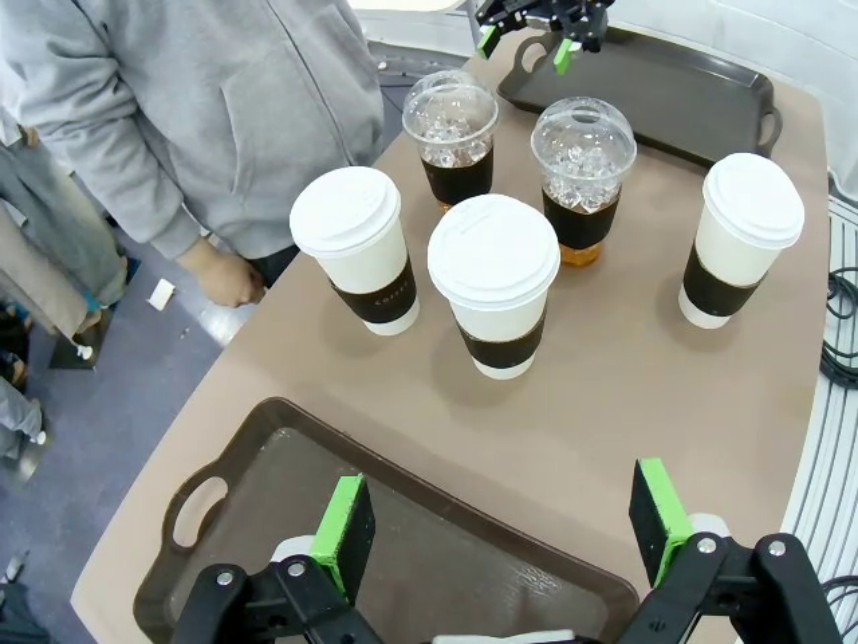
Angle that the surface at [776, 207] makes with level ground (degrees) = 6
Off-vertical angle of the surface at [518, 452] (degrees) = 90
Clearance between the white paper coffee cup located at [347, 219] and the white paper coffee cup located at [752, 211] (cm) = 23.1
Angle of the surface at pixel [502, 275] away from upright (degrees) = 79
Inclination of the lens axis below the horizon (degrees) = 59
